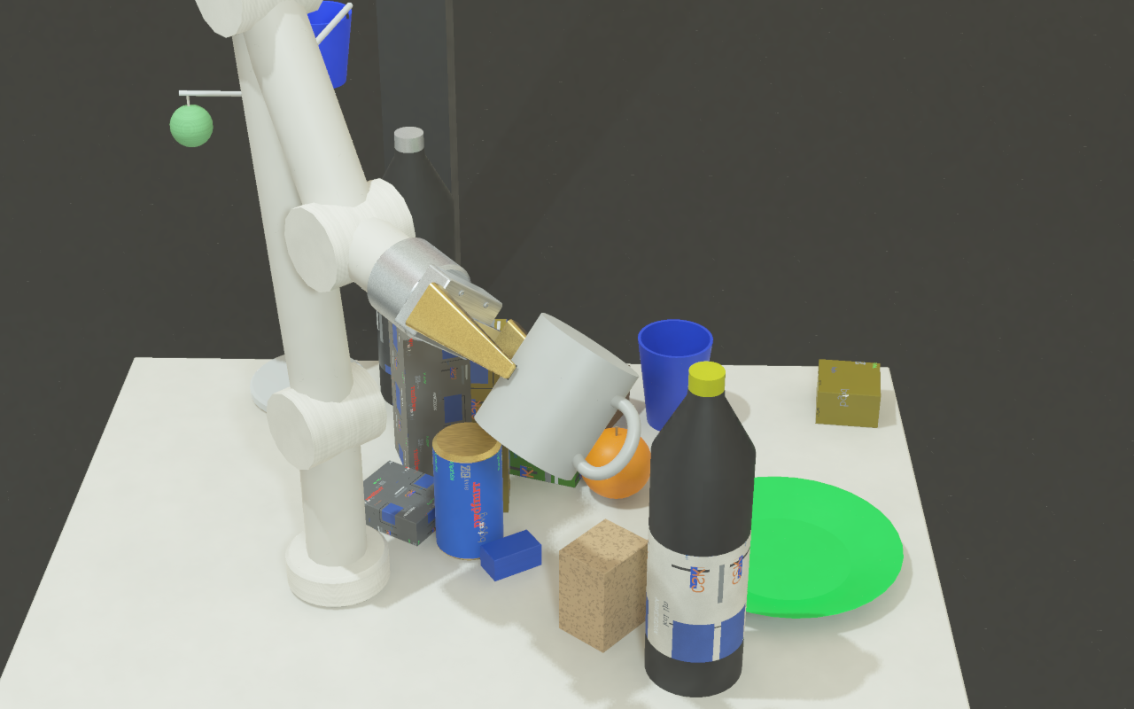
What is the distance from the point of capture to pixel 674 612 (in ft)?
5.302

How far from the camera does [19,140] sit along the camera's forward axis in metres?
4.229

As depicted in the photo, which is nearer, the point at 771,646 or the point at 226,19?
the point at 226,19

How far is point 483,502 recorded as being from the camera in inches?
70.48

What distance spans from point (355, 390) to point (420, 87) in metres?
1.647

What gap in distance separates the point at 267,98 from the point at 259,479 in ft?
1.748

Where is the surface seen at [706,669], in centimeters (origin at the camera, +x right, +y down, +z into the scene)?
(12.2, 27.5, 164.3)

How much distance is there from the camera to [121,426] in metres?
2.025

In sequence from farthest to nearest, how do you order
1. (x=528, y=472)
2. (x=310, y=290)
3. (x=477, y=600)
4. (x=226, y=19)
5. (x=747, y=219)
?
(x=747, y=219)
(x=528, y=472)
(x=477, y=600)
(x=310, y=290)
(x=226, y=19)

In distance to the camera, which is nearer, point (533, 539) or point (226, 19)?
point (226, 19)

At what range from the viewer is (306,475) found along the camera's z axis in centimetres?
171.5

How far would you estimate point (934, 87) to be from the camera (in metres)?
4.496

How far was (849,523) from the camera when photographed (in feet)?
6.105

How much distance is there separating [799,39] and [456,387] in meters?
3.054

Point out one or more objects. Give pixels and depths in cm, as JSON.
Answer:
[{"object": "box", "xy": [848, 393], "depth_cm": 200.8}]

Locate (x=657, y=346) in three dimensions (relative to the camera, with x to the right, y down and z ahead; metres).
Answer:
(0.098, -0.009, 2.025)

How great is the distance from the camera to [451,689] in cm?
166.7

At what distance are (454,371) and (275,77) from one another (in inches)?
17.92
